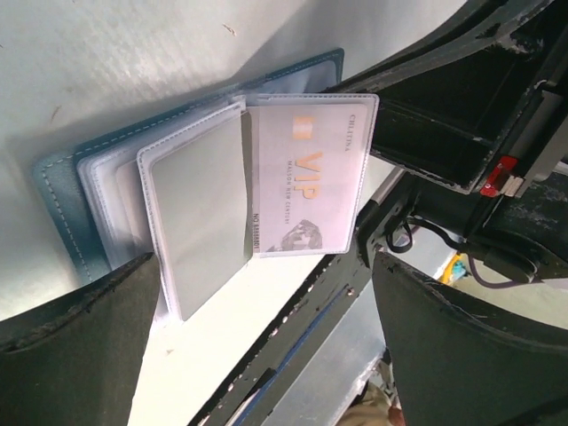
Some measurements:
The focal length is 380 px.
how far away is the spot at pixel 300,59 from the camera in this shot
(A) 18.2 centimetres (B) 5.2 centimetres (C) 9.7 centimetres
A

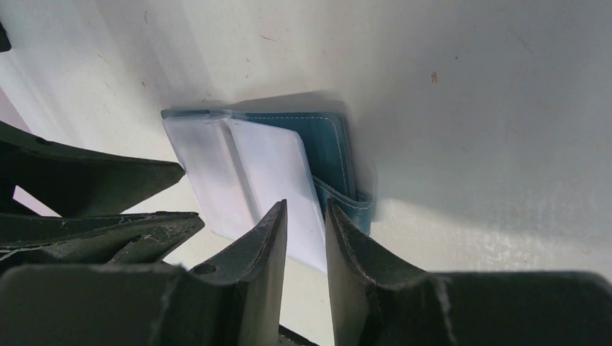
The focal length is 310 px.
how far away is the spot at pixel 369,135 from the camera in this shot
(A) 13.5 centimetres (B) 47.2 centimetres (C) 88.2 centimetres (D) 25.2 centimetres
A

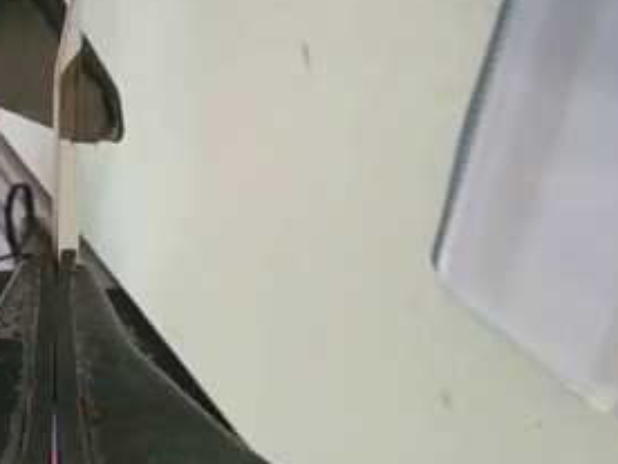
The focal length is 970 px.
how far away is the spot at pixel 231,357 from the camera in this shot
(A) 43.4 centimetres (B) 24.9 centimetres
A

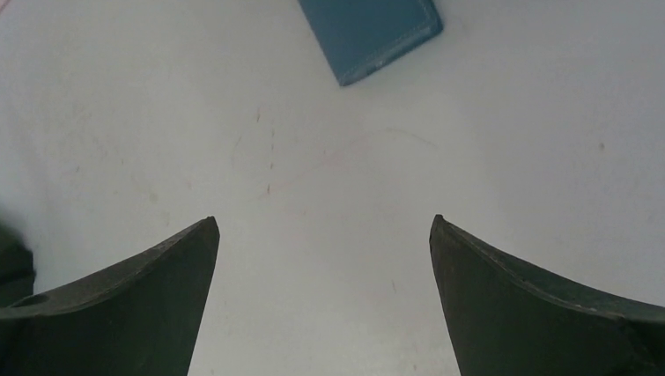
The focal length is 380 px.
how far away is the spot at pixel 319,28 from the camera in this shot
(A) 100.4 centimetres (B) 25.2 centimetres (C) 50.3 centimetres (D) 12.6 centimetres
B

